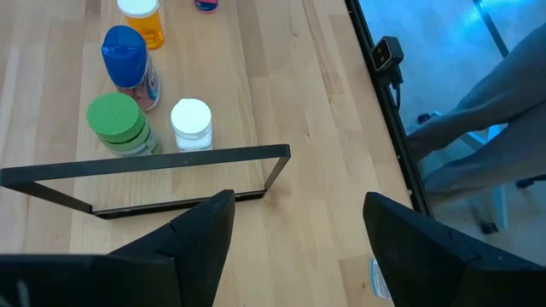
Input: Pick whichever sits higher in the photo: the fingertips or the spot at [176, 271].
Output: the fingertips
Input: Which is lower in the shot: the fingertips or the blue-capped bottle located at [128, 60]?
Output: the fingertips
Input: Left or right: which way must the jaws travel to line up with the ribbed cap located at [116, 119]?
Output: left
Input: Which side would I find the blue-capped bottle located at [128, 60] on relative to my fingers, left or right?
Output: left
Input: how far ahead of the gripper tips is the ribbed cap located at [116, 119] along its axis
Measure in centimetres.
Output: 14.8 centimetres
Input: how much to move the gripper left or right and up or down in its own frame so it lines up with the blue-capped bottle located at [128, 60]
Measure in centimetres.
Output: 16.1 centimetres to the left, then 5.2 centimetres up
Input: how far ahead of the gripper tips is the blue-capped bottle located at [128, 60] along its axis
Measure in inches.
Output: 7.8 inches
